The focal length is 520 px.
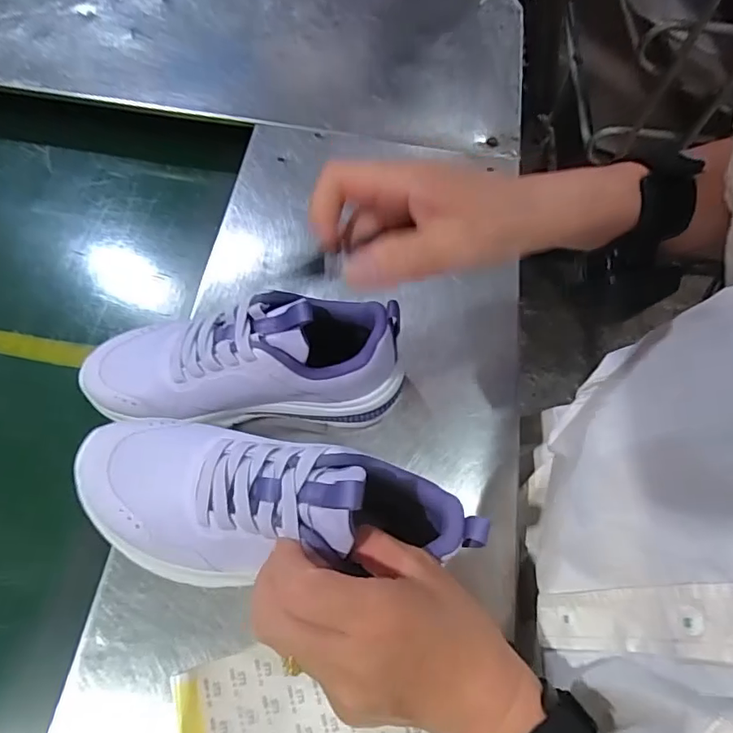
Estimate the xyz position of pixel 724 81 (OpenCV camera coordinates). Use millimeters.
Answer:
(605, -481, 874)

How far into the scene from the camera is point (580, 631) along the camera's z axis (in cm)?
27.4

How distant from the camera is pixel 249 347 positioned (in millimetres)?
303

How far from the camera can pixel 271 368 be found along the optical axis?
1.020 feet

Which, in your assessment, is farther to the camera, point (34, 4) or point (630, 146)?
point (630, 146)

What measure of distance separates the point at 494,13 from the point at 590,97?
56.9 centimetres

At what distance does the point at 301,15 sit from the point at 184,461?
54.7 centimetres

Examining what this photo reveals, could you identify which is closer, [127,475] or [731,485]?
[731,485]

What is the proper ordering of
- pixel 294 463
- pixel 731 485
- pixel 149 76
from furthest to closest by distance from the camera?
1. pixel 149 76
2. pixel 294 463
3. pixel 731 485

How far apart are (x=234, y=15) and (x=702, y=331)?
1.933 ft

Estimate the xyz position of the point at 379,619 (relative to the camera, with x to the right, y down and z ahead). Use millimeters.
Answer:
(5, 104, 212)

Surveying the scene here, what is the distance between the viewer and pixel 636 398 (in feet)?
0.869

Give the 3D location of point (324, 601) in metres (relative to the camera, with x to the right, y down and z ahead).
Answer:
(-0.017, 0.095, 0.210)

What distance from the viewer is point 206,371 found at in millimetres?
320

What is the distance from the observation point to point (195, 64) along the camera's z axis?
0.551 metres

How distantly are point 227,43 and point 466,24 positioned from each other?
0.904 ft

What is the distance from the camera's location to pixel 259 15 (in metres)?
0.588

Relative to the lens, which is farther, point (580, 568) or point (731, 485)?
point (580, 568)

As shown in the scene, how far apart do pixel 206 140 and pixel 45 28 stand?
21.5cm

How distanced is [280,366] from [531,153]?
1100mm

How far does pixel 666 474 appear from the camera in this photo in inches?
8.90

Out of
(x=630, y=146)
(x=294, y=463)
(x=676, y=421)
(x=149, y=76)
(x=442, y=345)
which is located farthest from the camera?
(x=630, y=146)

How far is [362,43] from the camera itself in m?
0.586
